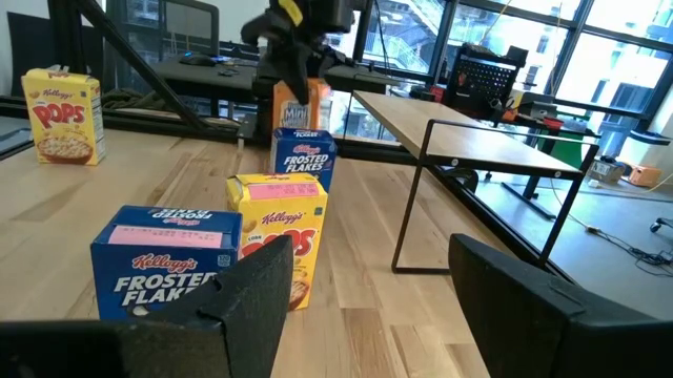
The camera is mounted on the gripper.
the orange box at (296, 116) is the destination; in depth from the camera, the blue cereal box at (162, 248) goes farther
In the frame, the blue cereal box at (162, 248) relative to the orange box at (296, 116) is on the left.
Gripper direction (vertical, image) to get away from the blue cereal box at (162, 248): up.
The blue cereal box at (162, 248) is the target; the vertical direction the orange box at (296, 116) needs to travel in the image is down.
